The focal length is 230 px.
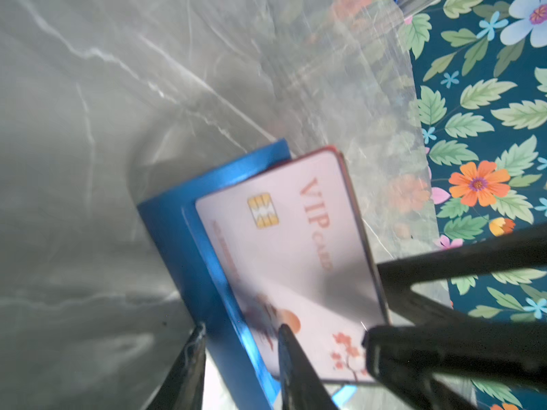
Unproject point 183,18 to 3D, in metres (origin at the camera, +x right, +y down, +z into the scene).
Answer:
(-0.045, -0.085, 0.107)

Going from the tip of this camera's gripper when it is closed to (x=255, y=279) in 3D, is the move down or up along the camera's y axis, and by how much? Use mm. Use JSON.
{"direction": "up", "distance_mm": 24}

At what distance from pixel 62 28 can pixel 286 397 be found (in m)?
0.141

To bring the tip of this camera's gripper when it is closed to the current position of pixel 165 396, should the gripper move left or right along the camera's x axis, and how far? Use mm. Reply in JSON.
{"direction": "left", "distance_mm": 17}

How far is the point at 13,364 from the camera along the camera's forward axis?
5.6cm

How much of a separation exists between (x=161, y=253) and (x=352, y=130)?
0.221 metres

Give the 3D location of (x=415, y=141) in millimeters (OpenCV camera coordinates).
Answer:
(252, -108, 447)

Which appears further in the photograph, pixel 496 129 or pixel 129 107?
pixel 496 129

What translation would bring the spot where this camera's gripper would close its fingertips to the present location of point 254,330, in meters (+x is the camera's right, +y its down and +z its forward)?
(0.003, -0.002, -0.001)

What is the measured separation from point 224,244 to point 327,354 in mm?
55

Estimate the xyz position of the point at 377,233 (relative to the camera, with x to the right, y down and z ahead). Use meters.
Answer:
(0.113, 0.029, 0.268)

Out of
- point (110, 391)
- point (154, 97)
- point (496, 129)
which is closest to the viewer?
point (110, 391)

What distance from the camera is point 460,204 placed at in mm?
536

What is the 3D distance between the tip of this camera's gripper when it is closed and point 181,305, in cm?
3.1

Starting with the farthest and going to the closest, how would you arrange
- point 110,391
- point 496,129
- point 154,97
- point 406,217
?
point 496,129
point 406,217
point 154,97
point 110,391

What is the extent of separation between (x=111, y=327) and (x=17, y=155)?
6.0cm

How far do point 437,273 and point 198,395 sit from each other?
9.5 centimetres

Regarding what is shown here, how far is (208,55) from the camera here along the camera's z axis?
11.7 centimetres

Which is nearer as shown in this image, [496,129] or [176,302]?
[176,302]

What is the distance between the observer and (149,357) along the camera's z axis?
8.3cm

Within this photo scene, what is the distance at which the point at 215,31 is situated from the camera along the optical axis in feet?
0.401

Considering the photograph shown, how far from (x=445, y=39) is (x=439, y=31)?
20 mm

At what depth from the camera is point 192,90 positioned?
4.23 inches

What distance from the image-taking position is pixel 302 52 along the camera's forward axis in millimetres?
188

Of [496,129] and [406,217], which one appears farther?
[496,129]

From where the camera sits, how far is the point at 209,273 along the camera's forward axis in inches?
3.29

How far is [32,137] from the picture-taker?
63 millimetres
